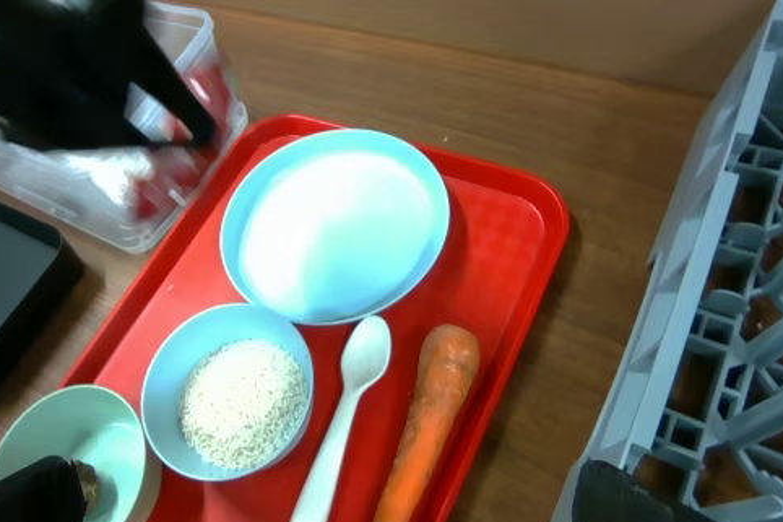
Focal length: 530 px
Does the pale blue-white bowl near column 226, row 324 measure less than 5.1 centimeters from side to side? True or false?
false
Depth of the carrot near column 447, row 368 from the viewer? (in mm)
326
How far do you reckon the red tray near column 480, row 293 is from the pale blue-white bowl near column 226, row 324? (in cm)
18.4
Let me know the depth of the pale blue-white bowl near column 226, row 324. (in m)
0.380
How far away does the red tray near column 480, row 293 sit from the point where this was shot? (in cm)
38.2
